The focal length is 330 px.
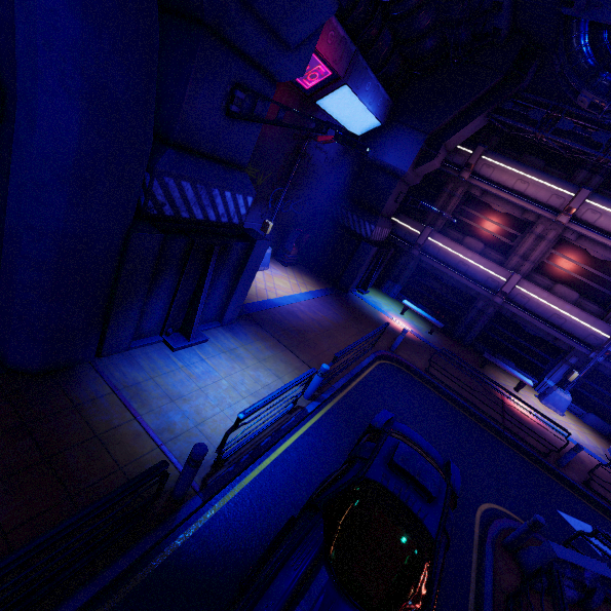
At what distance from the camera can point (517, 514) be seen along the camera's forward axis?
28.5 feet

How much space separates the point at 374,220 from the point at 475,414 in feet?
32.7

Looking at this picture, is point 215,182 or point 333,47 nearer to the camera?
point 215,182

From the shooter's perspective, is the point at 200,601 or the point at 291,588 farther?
the point at 200,601

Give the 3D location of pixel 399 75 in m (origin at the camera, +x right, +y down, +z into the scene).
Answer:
(4.12, -10.07, 14.42)

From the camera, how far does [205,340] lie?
8452 millimetres

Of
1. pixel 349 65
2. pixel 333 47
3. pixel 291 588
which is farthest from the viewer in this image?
pixel 349 65

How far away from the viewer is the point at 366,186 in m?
17.2

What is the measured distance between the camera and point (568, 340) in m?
16.6

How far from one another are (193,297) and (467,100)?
47.2ft

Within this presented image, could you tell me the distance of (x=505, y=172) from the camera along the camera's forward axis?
1665 centimetres

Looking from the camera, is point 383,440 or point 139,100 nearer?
point 139,100

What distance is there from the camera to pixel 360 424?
889 cm

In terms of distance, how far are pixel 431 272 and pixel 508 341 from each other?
5.67 m

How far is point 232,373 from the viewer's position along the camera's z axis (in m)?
7.96

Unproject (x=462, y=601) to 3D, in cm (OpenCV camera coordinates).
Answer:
(279, 527, 594)

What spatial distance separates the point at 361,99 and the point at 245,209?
27.9 feet

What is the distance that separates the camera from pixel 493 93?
14.3m

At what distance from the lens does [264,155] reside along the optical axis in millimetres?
12364

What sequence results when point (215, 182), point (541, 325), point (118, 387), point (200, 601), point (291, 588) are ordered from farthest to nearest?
point (541, 325)
point (215, 182)
point (118, 387)
point (200, 601)
point (291, 588)

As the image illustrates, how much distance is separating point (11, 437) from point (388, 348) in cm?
1188

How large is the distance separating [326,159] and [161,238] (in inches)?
467

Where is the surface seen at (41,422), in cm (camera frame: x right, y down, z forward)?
(-406, 180, 497)
